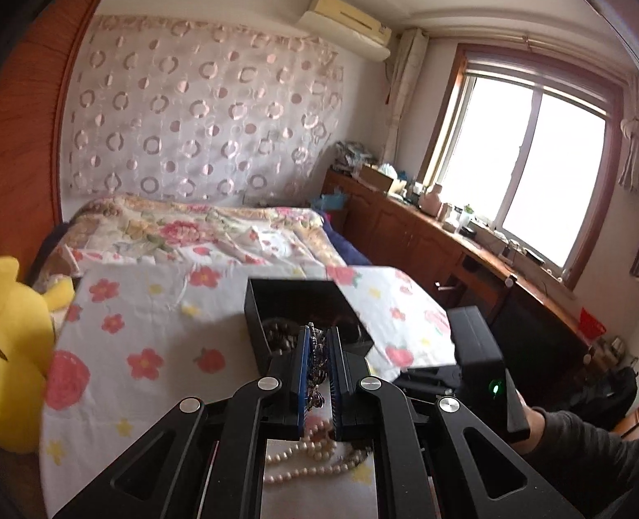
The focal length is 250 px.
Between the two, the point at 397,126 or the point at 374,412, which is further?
the point at 397,126

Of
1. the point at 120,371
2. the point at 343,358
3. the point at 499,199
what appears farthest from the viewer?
the point at 499,199

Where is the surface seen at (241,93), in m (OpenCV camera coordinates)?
(-0.600, -1.291, 1.591)

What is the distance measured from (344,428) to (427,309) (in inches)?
19.12

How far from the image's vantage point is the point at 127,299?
0.913 feet

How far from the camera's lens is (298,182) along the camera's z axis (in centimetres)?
224.4

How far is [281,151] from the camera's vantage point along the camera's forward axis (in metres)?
2.02

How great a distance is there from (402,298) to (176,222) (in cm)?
104.7

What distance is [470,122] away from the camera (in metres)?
1.63

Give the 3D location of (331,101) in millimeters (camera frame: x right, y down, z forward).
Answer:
(106, -1408, 1949)

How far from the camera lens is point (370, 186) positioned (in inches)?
76.33

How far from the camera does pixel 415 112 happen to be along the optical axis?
6.261 ft

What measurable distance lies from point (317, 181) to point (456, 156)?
1.30m

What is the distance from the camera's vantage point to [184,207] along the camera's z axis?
122.7 centimetres

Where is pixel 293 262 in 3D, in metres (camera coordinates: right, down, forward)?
(-0.103, 0.012, 1.024)

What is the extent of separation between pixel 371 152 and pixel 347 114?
0.45 metres

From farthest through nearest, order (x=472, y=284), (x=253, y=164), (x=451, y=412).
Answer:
(x=253, y=164) > (x=472, y=284) > (x=451, y=412)

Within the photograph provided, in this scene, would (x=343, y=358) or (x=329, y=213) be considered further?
(x=329, y=213)

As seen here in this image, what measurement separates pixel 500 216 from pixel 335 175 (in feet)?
4.78

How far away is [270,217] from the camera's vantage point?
1.40 m

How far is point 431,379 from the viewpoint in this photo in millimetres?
212

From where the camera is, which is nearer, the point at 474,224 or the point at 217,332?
the point at 217,332

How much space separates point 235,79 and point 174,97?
0.49 metres
